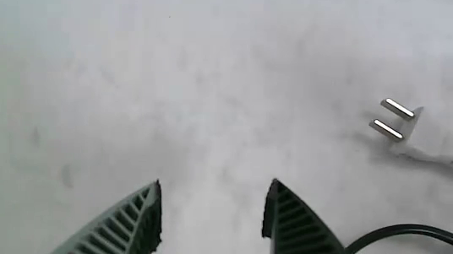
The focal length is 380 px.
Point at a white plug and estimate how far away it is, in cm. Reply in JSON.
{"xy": [420, 138], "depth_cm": 17.7}
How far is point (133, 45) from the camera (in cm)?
21.0
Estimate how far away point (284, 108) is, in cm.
19.4
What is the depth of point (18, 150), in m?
0.20
